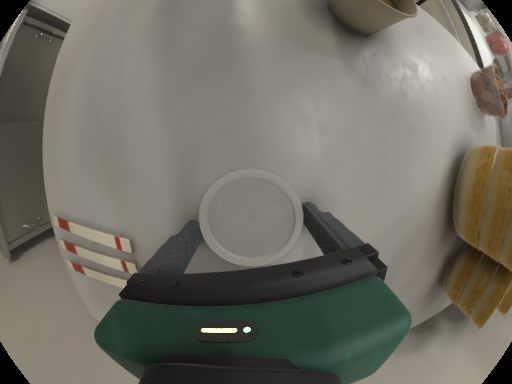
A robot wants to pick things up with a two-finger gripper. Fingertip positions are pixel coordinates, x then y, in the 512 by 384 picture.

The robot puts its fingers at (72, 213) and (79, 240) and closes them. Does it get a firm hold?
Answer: Yes

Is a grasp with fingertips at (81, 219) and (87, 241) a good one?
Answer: Yes

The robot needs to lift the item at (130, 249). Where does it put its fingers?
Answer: [[81, 218], [88, 242]]

